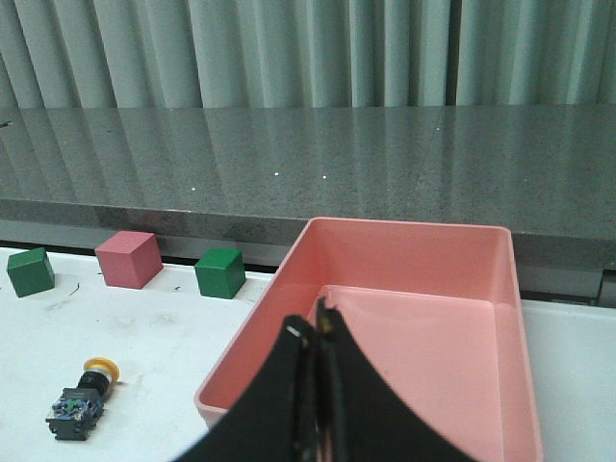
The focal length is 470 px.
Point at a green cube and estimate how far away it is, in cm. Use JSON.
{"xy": [221, 276], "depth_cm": 62.8}
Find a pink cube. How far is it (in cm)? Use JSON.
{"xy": [129, 257], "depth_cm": 66.2}
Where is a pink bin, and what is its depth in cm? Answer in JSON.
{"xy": [424, 293], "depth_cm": 60.6}
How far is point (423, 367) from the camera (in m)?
0.50
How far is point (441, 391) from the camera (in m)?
0.47
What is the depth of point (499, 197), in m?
0.65
